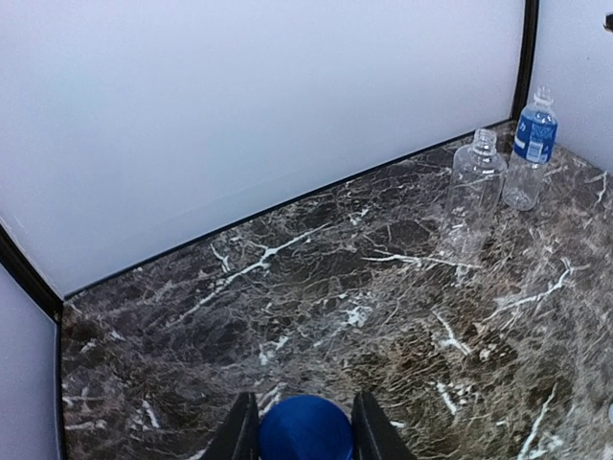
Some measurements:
greater camera distance (point (349,134), point (443,225)): Point (349,134)
greater camera distance (point (168,119), point (276,145)): Point (276,145)
greater camera distance (point (93,326), point (361,129)): Point (361,129)
range to point (96,179): 41 centimeters
3D distance between point (93,326) and point (96,179): 21 centimeters
